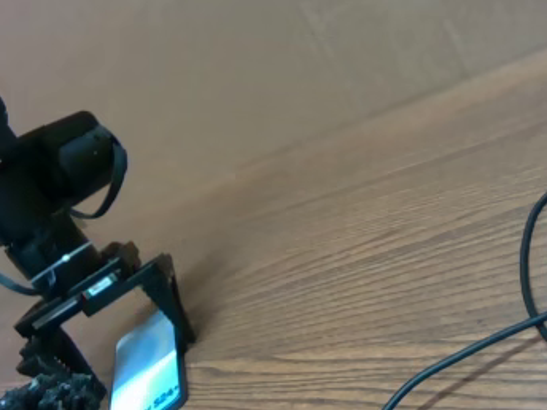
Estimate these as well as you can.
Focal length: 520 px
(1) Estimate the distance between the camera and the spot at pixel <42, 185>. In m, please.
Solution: 0.442
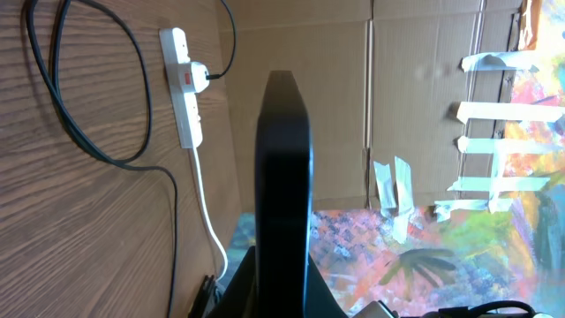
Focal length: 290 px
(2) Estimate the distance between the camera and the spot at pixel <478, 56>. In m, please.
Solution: 0.827
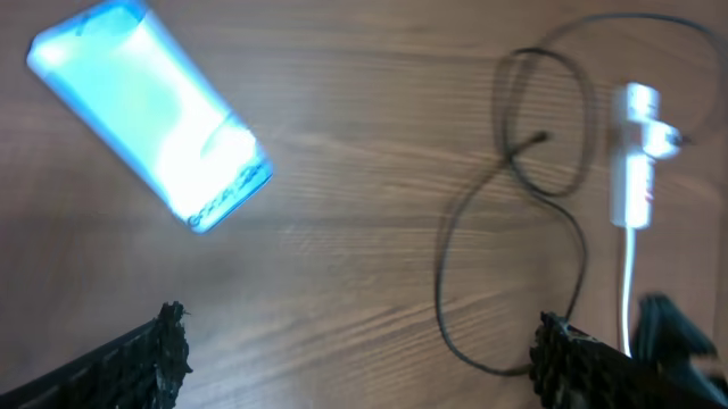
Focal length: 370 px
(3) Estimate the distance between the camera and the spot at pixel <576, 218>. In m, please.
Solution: 0.514
